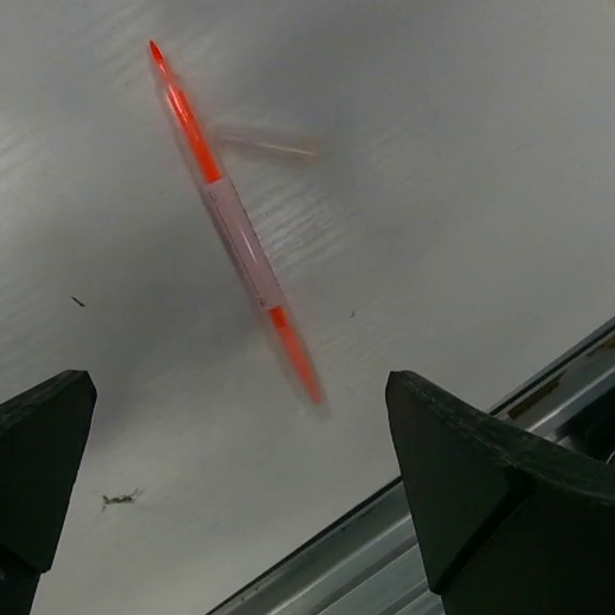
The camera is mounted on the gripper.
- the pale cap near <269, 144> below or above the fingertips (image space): Above.
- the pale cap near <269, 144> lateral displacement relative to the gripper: Right: 0.01 metres.
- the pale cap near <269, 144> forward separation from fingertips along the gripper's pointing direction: 0.08 metres.
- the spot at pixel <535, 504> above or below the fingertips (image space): Below.
